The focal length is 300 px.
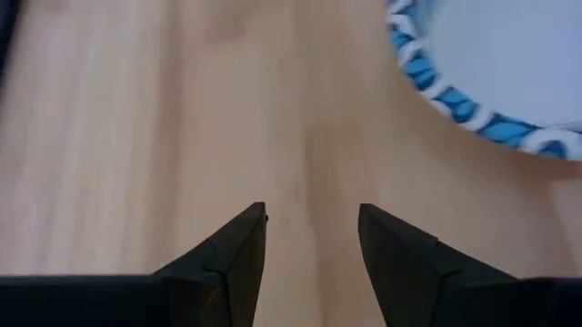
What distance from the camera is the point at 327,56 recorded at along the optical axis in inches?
9.45

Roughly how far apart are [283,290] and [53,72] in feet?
1.256

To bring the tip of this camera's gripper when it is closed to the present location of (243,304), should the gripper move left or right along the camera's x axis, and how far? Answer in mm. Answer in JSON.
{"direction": "left", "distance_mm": 22}

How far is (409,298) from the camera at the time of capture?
0.072 meters

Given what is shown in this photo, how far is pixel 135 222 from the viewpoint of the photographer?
0.838ft

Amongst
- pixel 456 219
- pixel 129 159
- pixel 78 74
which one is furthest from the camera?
pixel 78 74

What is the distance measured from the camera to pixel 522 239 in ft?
0.544

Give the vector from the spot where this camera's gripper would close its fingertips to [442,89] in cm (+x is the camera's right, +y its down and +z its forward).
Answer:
(7.0, -6.0, 4.7)

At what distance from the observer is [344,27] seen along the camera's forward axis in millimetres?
242

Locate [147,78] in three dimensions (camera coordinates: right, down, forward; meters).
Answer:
(-0.150, -0.090, 0.301)

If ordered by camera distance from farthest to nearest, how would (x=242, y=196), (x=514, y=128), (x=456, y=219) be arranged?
(x=242, y=196), (x=456, y=219), (x=514, y=128)

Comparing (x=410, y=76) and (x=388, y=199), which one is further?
(x=388, y=199)

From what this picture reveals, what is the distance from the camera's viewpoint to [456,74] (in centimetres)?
19.7

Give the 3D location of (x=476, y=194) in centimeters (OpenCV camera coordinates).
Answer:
(11.2, 1.7, 17.9)

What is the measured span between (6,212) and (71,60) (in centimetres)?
18.5

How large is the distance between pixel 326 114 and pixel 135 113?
196mm

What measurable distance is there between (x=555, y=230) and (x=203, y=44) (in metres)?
0.309

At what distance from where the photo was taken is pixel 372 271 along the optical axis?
0.307ft

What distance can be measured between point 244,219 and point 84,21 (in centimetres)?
42.4

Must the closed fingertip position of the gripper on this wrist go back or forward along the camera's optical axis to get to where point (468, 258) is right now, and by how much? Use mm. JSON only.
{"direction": "back", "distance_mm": 43}

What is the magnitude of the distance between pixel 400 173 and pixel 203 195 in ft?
0.503

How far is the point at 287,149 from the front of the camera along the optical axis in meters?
0.228

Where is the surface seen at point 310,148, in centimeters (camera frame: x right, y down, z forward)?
(1.3, -1.3, 22.2)

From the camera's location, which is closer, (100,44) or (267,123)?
(267,123)

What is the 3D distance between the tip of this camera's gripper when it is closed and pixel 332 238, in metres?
0.096

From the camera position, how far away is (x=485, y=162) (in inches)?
7.19

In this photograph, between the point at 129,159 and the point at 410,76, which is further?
the point at 129,159
